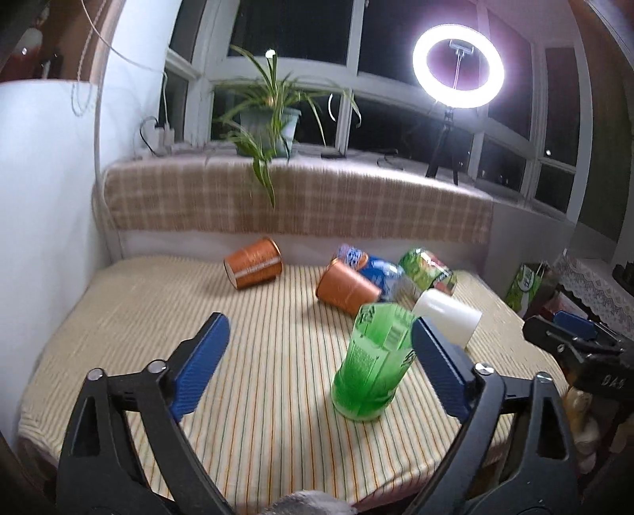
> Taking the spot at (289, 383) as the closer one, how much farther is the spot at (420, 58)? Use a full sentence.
The depth of the spot at (420, 58) minus the depth of the spot at (289, 383) comes out to 23.3cm.
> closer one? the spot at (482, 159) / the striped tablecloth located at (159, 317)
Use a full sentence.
Out of the spot at (482, 159) and the striped tablecloth located at (159, 317), closest to the camera is the striped tablecloth located at (159, 317).
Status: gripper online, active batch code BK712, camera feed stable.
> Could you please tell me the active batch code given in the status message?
The active batch code is BK712.
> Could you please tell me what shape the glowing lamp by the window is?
The glowing lamp is shaped like a ring.
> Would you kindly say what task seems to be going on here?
The gripper seems to be about to pick up items from the cloth-covered surface.
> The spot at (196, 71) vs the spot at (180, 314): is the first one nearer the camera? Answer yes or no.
No.
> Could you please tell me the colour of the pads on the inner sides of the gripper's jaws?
The pads are blue.
